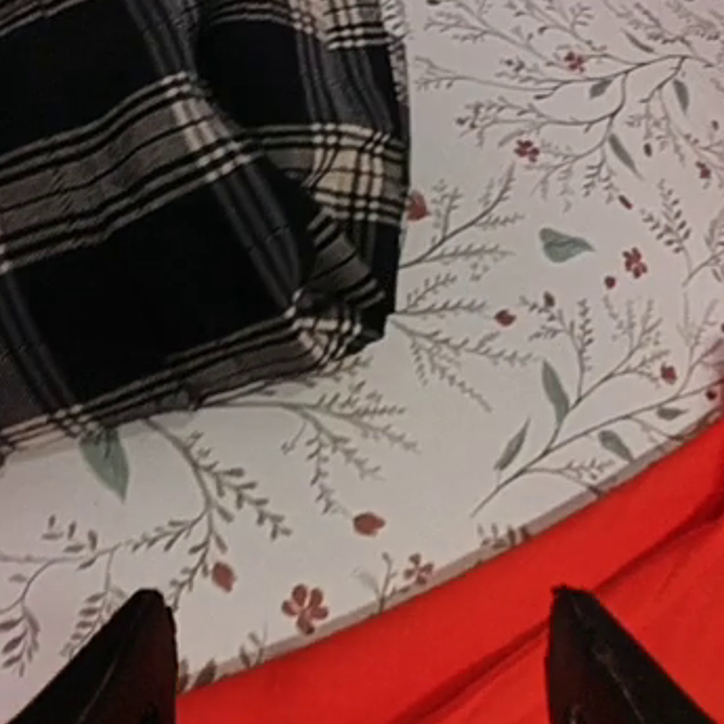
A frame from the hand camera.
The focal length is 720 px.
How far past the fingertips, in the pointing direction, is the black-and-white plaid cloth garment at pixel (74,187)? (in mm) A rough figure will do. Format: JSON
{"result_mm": 129}

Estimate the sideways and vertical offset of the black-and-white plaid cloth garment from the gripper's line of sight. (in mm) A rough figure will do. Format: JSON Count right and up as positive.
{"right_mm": -86, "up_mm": 20}

